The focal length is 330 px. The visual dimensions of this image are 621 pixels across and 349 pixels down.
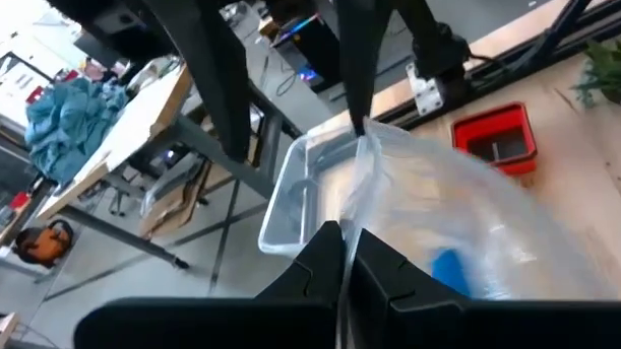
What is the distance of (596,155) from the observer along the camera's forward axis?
459 millimetres

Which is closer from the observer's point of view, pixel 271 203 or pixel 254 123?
pixel 271 203

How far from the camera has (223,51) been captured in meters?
0.124

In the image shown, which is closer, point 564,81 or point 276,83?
point 564,81

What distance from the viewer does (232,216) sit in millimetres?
2656

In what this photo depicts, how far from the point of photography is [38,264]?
15.418 ft

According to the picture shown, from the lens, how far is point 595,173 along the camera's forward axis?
447 mm

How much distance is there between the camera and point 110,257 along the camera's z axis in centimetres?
378.9

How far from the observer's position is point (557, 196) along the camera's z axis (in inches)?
18.16

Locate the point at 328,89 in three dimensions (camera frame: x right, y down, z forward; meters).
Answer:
(0.155, -0.722, 2.811)

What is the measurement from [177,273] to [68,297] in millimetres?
2230

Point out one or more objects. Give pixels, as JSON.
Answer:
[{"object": "clear bag", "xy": [347, 221]}]

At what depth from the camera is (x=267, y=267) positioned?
2.048m

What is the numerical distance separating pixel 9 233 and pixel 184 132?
4568 mm

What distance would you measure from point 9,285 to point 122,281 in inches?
137.00

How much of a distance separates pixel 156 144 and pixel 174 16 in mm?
2663

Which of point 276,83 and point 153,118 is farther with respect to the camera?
point 276,83

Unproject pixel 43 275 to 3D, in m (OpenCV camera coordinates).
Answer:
(-4.114, 1.555, 4.995)
